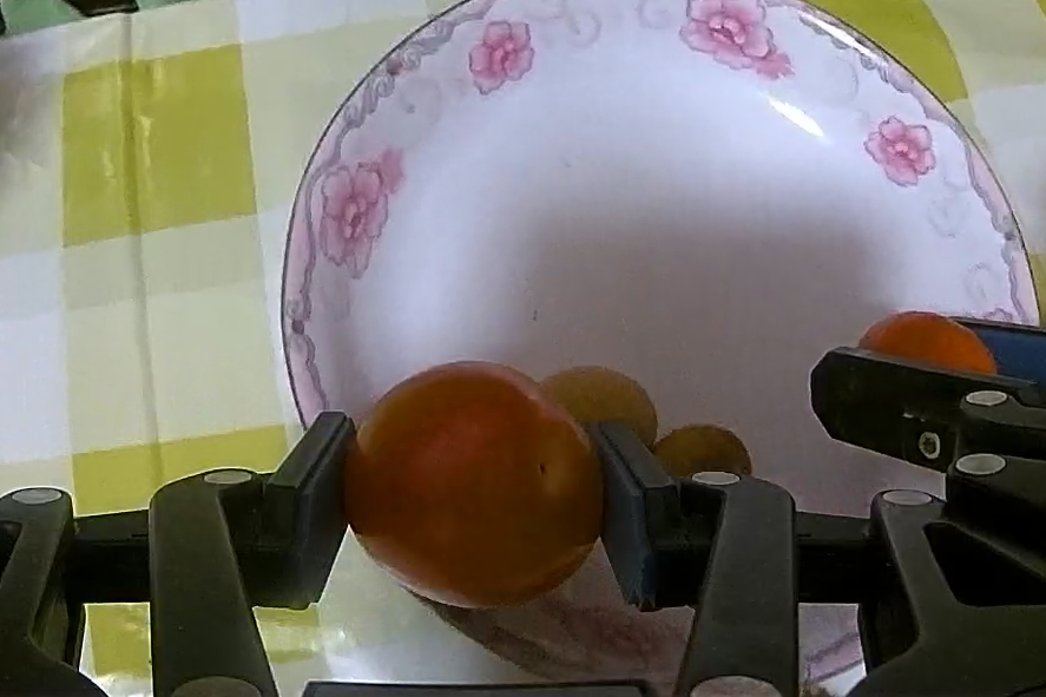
Is the breadth of the large orange-red fruit at [473, 484] smaller than 10 centimetres?
Options: Yes | No
Yes
